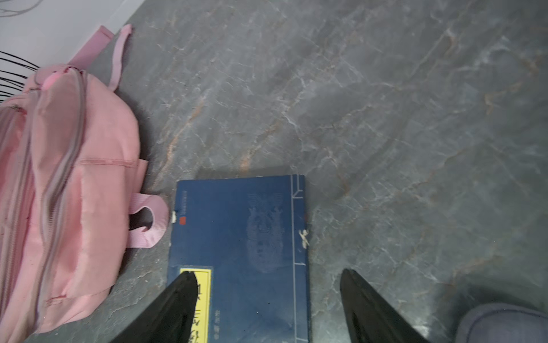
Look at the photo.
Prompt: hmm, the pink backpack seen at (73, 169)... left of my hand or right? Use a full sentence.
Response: With the gripper as reference, the pink backpack sits to the left.

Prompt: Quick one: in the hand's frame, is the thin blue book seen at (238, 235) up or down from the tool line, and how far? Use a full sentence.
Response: The up/down move of the end effector in its own frame that lines it up with the thin blue book seen at (238, 235) is 4.0 cm down.

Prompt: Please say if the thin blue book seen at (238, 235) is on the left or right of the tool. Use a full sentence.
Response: To grasp the thin blue book, the jaws have to slide left.

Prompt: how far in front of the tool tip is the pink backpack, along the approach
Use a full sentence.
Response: Ignoring sideways offset, the pink backpack is ahead of the fingertips along the gripper's pointing direction by 11.6 cm.

